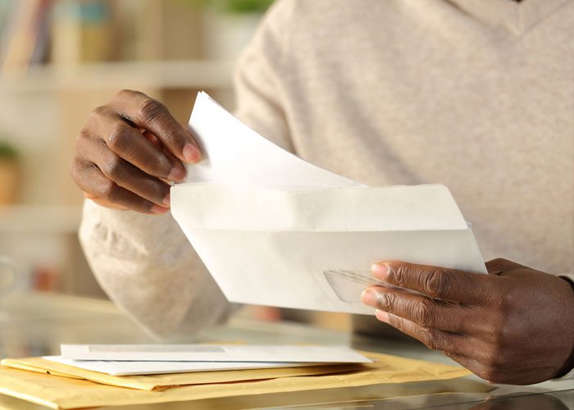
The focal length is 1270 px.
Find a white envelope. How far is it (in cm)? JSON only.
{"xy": [213, 352], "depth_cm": 92.4}
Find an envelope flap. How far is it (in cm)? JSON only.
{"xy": [316, 207], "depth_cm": 83.5}
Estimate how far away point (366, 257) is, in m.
0.842
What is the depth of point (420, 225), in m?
0.805
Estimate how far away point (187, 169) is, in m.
0.921
